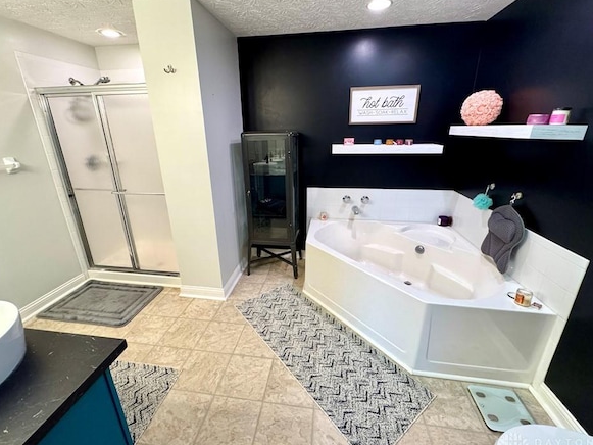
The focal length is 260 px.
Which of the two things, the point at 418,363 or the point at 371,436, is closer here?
the point at 371,436

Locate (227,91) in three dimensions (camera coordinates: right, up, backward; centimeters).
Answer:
(-64, 121, -232)

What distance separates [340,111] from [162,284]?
2.55m

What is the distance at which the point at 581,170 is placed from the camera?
1.37 meters

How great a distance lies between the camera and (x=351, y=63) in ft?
8.14

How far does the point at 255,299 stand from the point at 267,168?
1297 millimetres

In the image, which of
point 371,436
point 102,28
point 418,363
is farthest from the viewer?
point 102,28

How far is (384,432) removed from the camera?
1389 mm

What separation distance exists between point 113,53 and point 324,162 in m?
2.50

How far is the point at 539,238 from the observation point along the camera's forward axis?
63.3 inches

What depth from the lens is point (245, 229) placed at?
2.96 meters

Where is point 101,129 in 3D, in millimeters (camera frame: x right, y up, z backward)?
(-1745, 840, -2241)

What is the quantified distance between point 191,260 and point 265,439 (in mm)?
1498

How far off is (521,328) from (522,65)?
174cm

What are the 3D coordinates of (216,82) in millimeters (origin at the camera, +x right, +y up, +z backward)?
(-667, 1178, -2106)

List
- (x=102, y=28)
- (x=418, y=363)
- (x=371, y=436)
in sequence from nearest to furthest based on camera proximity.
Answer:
(x=371, y=436)
(x=418, y=363)
(x=102, y=28)

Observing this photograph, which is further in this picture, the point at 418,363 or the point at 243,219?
the point at 243,219

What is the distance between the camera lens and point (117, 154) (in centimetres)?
231

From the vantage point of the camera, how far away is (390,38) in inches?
93.3

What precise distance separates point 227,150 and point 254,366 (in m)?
1.80

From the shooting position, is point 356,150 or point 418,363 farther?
point 356,150

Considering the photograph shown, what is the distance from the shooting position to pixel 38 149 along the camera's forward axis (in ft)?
7.13

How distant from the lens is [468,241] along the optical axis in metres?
2.41
